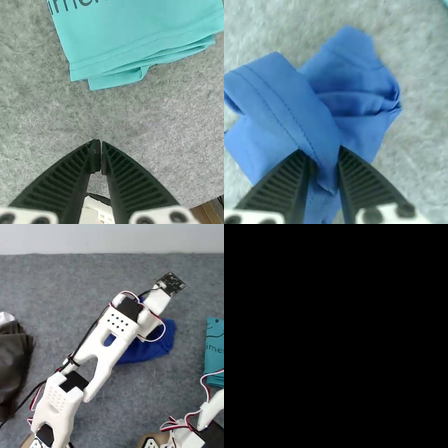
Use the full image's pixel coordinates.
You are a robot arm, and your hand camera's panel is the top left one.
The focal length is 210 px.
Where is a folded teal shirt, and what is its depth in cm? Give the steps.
Pixel: (139, 36)
Endpoints: (61, 45), (209, 45)
Apparent size = 209 - 61 = 148 px
Physical size: about 13.8 cm
Depth = focal length * physical size / apparent size = 210 * 13.8 / 148 = 19.6 cm
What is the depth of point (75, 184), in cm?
9.4
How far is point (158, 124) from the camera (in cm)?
24.5
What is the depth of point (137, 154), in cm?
25.7
